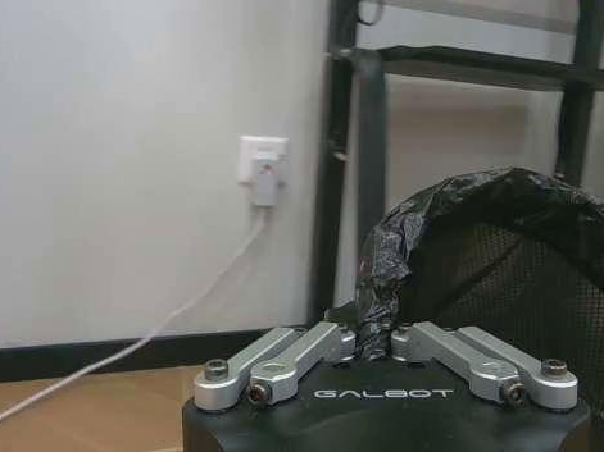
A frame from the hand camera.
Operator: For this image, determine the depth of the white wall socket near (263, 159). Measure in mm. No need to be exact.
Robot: 911mm
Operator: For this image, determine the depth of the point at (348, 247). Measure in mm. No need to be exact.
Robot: 999mm
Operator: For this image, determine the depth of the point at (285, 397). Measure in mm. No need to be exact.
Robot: 144mm
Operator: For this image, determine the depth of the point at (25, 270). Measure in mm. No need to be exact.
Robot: 875mm
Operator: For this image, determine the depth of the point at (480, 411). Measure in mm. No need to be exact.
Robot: 131mm
